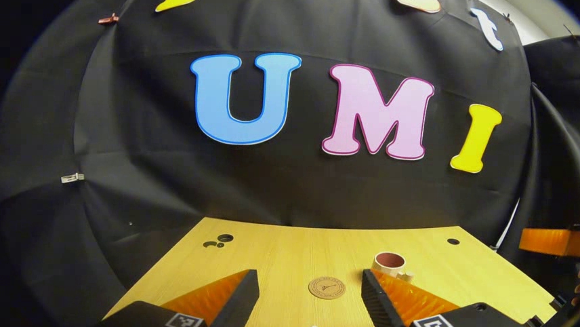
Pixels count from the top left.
Which one is closer to the lens, the surface at x=277, y=224 or the round cork coaster at x=326, y=286, in this image? the round cork coaster at x=326, y=286
Checking: how far is the surface at x=274, y=292 from my camera right now? 43.0 cm
Check: the tan cup at x=390, y=262 nearer than 100 cm to camera? (Y/N) Y
Depth to the wooden desktop at x=286, y=260, please. 56.5 cm
please estimate depth for the surface at x=267, y=117 62.1 cm
